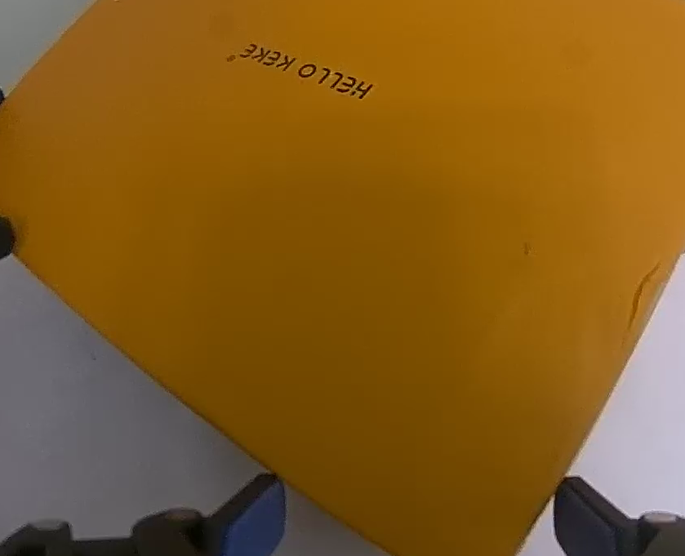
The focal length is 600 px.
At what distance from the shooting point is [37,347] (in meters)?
0.302

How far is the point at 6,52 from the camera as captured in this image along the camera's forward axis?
51.3 centimetres

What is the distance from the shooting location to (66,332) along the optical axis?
306 mm

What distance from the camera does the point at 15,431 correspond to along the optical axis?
27.2cm

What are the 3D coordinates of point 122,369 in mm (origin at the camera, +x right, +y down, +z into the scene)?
(-111, 43, 288)

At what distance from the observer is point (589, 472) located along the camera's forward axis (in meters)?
0.234

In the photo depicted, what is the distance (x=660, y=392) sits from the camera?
253 millimetres

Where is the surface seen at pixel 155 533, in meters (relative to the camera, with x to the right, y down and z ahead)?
(-0.029, 0.037, 0.082)

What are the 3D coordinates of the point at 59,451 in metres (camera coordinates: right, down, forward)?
(-0.140, 0.080, 0.263)

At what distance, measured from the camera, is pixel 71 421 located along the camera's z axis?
0.893ft

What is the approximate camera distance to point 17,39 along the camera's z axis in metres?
0.516

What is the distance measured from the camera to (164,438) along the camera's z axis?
263 mm
